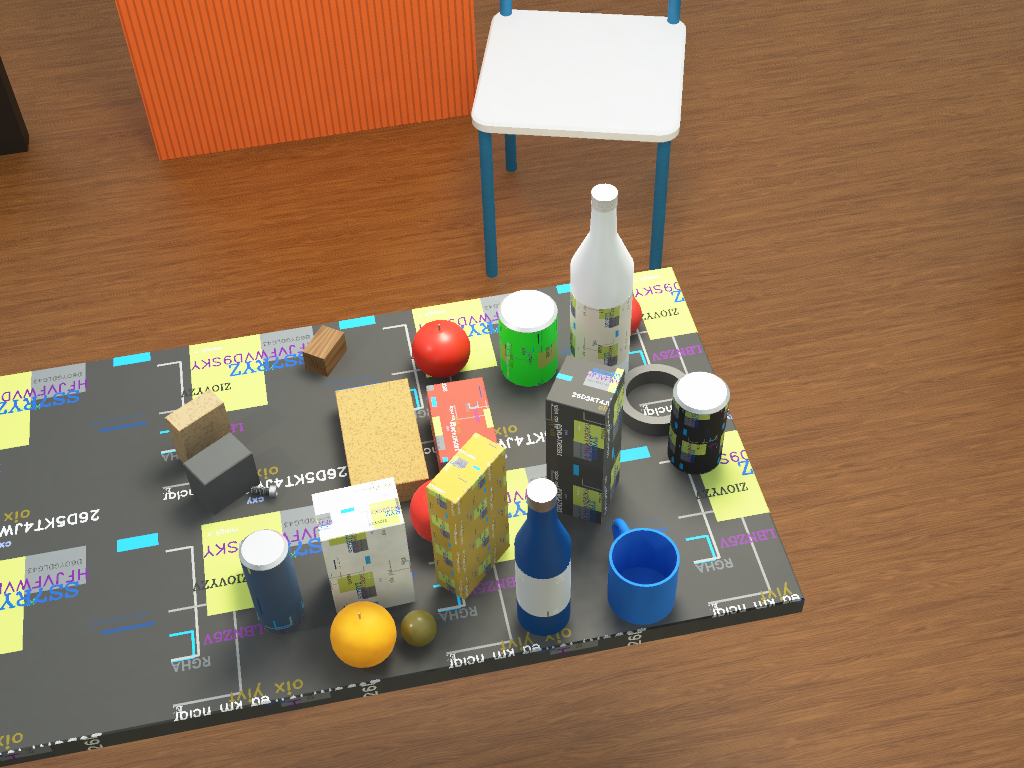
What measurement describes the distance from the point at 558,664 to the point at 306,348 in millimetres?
1037

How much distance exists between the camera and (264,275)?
329.1 cm

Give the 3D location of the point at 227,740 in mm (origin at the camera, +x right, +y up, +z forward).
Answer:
(-513, -642, 2508)

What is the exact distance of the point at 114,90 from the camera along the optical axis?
12.392ft

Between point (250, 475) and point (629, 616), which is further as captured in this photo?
point (250, 475)

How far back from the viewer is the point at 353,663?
1498 mm

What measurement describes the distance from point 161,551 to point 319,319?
5.222 feet

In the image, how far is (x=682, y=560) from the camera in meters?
1.611

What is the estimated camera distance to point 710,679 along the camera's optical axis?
2.564 metres

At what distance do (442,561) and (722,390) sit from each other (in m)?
0.380

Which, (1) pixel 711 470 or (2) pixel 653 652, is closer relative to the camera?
(1) pixel 711 470

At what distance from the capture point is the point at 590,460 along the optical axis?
1.563m

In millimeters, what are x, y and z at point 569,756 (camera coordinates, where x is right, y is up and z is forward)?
(102, -661, 2471)

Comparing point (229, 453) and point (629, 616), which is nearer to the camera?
point (629, 616)

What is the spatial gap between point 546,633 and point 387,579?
186 mm

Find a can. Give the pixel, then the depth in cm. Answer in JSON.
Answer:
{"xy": [698, 422], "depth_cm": 161.3}

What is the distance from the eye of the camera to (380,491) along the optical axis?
1.496 meters

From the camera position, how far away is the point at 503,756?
2474 mm
